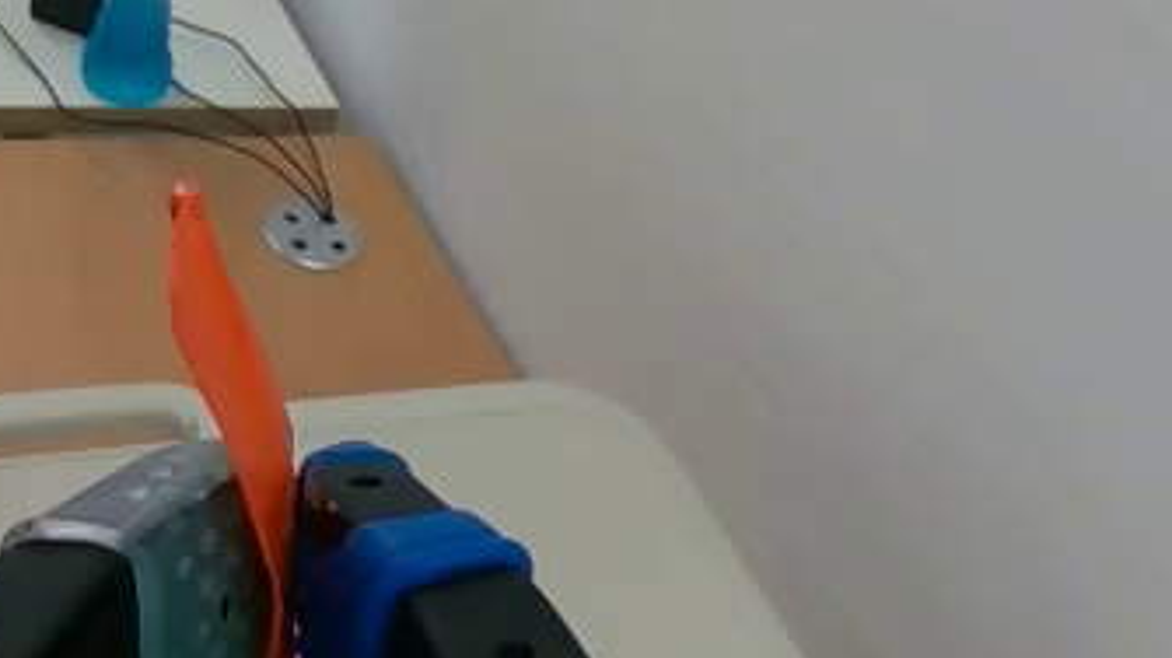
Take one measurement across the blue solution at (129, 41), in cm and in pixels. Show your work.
Physical size ≈ 6.1 cm
Endpoints: (91, 29), (171, 55)
Size in the image = sqrt((171 - 91)^2 + (55 - 29)^2) = 84 px
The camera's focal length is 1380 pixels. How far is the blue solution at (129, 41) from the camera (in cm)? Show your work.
Depth = focal length * physical size / size in the image = 1380 * 6.1 / 84 = 100.2 cm
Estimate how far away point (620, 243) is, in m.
0.864
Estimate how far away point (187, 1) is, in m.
1.144
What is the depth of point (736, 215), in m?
0.772
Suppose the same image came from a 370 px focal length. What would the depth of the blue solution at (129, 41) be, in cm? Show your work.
Depth = focal length * physical size / size in the image = 370 * 6.1 / 84 = 26.9 cm
